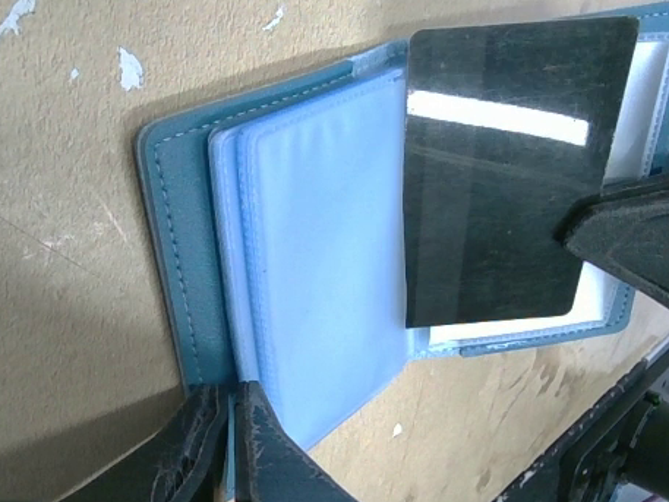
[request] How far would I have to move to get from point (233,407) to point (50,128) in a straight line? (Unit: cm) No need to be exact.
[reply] 7 cm.
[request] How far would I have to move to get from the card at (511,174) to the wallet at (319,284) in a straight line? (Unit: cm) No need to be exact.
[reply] 6 cm.
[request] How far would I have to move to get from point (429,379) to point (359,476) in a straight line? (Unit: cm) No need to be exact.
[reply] 5 cm.
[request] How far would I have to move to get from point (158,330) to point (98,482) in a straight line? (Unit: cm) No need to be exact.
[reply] 6 cm.
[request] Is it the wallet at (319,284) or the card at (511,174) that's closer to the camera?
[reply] The wallet.
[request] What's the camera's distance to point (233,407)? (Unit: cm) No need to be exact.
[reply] 13 cm.
